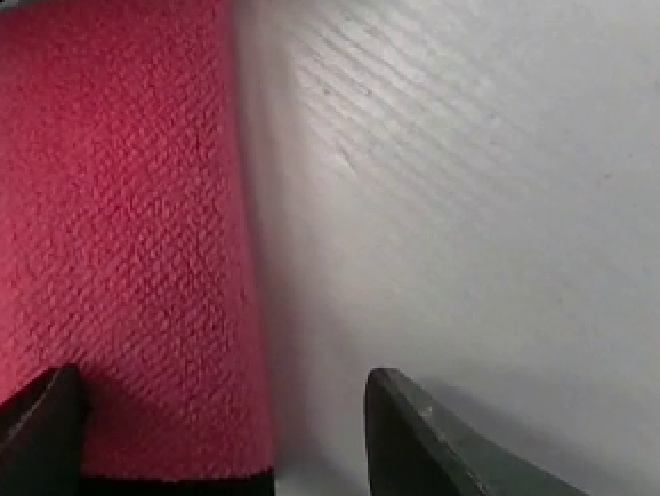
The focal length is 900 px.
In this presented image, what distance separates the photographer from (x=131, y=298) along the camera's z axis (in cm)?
14.6

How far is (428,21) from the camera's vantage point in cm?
14.6

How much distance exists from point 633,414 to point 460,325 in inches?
1.17

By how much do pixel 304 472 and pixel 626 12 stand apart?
0.10 metres

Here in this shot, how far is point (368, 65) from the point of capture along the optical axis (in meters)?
0.15

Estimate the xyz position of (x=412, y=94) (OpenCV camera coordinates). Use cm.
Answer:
(1.3, -2.5, 14.9)

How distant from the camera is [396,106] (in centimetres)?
15.0

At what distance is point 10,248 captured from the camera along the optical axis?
147mm

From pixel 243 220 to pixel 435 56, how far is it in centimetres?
4.2

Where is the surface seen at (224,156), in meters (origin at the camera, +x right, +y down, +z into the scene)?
(-0.018, -0.016, 0.153)

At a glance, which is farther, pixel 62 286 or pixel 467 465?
pixel 62 286

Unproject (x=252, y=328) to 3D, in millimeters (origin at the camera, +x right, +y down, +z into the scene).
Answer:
(-14, 14, 157)

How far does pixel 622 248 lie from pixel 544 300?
0.01 meters

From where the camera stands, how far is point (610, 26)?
13.5 cm

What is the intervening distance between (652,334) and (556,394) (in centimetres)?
1.8

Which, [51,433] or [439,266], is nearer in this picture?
[51,433]

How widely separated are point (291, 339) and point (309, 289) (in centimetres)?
1.1

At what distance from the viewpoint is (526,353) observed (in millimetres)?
149

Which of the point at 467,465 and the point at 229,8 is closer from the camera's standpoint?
the point at 467,465

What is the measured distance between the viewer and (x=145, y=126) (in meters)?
0.15

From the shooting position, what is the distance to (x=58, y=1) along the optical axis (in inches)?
5.65
